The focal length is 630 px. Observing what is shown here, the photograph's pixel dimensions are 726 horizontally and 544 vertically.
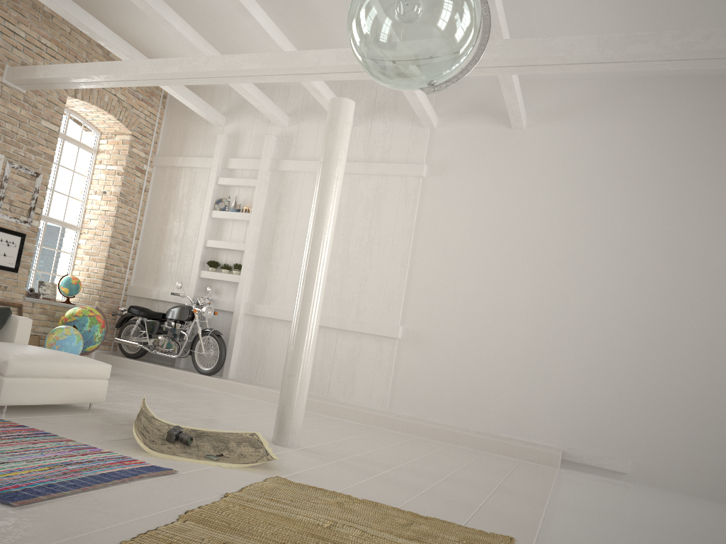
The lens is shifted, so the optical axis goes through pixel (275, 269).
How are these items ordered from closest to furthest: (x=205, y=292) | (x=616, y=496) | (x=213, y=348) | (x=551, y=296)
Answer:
1. (x=616, y=496)
2. (x=551, y=296)
3. (x=213, y=348)
4. (x=205, y=292)

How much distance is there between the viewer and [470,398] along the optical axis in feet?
26.1

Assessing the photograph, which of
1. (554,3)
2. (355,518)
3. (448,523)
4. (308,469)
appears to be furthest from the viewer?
(554,3)

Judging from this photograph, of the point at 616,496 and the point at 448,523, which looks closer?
the point at 448,523

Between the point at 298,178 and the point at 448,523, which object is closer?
the point at 448,523

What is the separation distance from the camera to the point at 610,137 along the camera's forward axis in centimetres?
776

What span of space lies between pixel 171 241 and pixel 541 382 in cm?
590

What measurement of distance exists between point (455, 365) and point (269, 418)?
8.65ft

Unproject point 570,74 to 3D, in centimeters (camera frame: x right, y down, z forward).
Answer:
(371, -246, 797)

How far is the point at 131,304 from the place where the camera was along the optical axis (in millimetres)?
10495

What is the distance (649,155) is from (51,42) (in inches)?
306

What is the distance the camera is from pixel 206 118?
1001 centimetres

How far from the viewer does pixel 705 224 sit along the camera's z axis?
7172 mm

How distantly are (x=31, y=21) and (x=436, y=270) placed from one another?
20.5 ft

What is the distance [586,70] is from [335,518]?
4157 millimetres

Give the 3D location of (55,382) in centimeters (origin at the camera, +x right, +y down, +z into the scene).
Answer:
(-174, 90, 500)

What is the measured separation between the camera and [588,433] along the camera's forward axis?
7323mm

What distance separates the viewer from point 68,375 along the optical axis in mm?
5105

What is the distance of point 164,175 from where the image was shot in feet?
34.9

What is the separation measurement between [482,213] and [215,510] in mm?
6241

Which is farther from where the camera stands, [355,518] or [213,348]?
[213,348]

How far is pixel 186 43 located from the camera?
7.41m

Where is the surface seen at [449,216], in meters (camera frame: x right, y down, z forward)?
(2.32, -0.70, 8.46)
